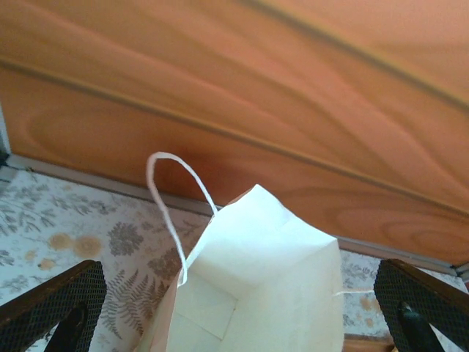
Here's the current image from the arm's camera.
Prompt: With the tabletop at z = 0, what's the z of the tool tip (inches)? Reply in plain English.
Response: I'd estimate 15.5 in.

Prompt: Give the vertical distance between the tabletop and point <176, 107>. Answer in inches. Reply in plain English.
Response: Its height is 7.9 in.

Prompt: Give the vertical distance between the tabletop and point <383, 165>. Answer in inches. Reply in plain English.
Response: It's 9.0 in up.

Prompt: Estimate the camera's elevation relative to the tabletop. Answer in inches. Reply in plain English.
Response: The camera is at 18.9 in.

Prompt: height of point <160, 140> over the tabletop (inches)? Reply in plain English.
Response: It's 4.8 in up.

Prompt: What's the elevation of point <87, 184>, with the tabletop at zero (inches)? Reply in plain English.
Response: Its height is 0.0 in.

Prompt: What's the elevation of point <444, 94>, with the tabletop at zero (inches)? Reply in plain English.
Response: Its height is 15.2 in.

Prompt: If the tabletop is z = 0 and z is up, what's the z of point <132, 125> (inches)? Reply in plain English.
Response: It's 5.4 in up.

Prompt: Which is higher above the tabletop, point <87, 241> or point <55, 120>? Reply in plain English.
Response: It's point <55, 120>.

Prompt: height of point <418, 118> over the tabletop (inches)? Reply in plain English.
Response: It's 13.3 in up.

